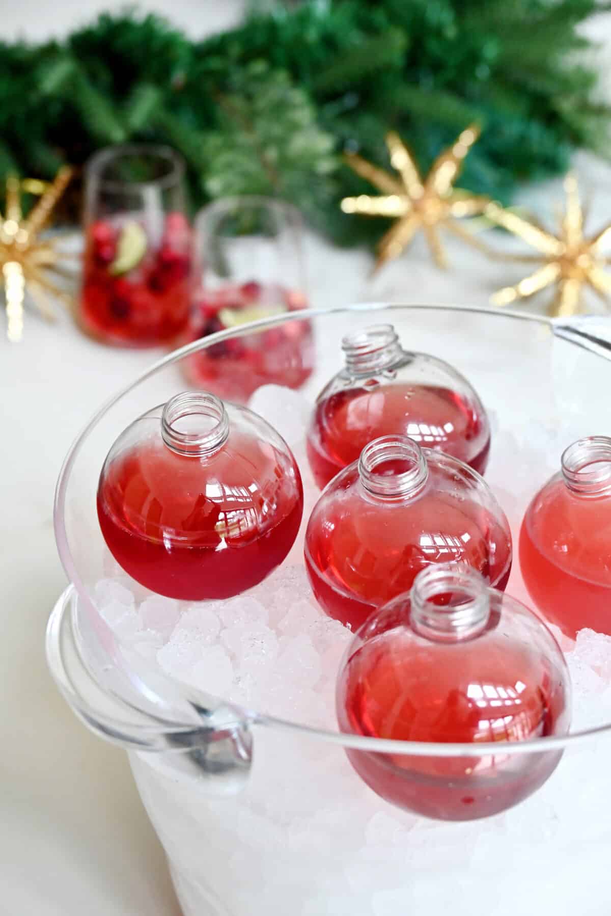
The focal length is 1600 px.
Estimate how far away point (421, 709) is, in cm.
50.1
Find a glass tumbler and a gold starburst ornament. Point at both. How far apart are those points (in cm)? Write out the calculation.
Glass tumbler: pixel (248, 295), depth ≈ 89.0 cm
Gold starburst ornament: pixel (418, 196), depth ≈ 94.1 cm
Difference across the image ≈ 11.7 cm
Depth difference = 94.1 − 89.0 = 5.1 cm
Straight-line distance = √(difference across the image² + depth difference²) = √(11.7² + 5.1²) = 12.8 cm
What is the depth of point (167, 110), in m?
0.976
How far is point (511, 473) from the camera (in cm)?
64.0
